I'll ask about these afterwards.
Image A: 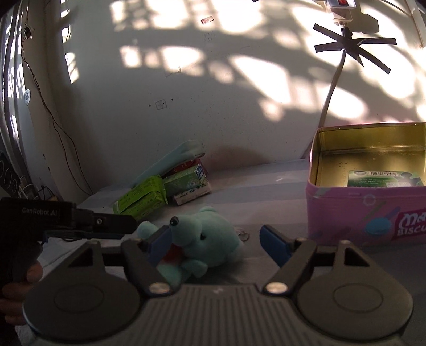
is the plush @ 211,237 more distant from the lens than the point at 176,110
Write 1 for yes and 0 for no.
0
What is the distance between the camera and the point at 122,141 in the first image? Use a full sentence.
The camera sees the point at 122,141 in the first image at a depth of 59.7 cm.
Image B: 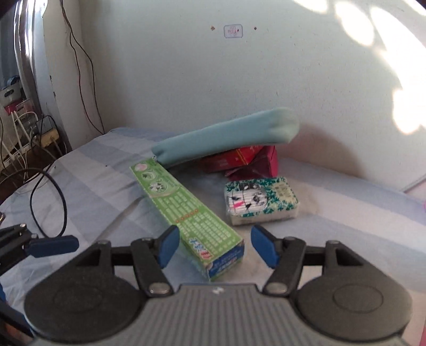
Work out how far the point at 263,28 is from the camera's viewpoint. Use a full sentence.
Seen from the camera, the point at 263,28 lies at a depth of 21.5 cm.
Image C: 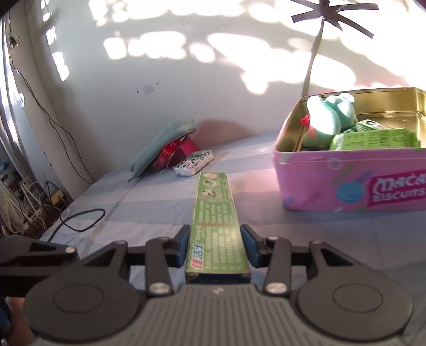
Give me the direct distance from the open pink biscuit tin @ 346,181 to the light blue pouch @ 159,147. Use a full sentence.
The open pink biscuit tin @ 346,181 and the light blue pouch @ 159,147 are 38.0 cm apart.
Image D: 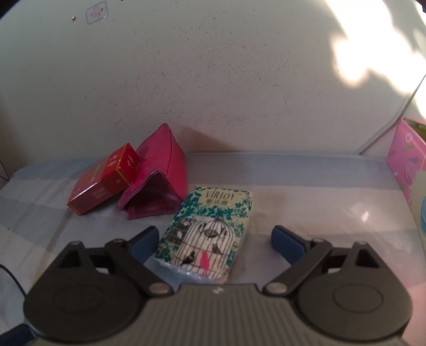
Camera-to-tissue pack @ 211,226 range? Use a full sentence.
The distance between the camera and the tissue pack @ 211,226 comes out to 13.6 cm.
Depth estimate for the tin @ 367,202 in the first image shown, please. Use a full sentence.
By my estimate, the tin @ 367,202 in the first image shown is 14.1 cm from the camera.
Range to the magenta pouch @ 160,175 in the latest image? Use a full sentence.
The camera sees the magenta pouch @ 160,175 in the latest image at a depth of 15.8 cm.
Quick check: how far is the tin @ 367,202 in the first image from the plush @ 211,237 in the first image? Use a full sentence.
Going straight from the tin @ 367,202 in the first image to the plush @ 211,237 in the first image covers 15.3 cm.
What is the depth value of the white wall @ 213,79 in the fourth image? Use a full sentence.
The camera sees the white wall @ 213,79 in the fourth image at a depth of 19.4 cm.
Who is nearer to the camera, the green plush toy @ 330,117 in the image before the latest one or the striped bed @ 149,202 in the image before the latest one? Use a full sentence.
Comparing the green plush toy @ 330,117 in the image before the latest one with the striped bed @ 149,202 in the image before the latest one, the nearer to the camera is the green plush toy.
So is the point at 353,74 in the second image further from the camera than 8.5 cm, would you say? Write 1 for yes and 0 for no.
1
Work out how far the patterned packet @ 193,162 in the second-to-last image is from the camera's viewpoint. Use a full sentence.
Measured from the camera, the patterned packet @ 193,162 in the second-to-last image is 39.5 cm away.
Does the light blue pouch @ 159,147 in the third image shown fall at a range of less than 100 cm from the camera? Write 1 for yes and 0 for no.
1
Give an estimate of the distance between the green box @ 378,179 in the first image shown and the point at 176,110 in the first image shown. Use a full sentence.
In the real scene, the green box @ 378,179 in the first image shown and the point at 176,110 in the first image shown are separated by 47.4 cm, point to point.
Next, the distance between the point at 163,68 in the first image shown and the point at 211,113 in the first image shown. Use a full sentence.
The 3D distance between the point at 163,68 in the first image shown and the point at 211,113 in the first image shown comes to 18.5 cm.
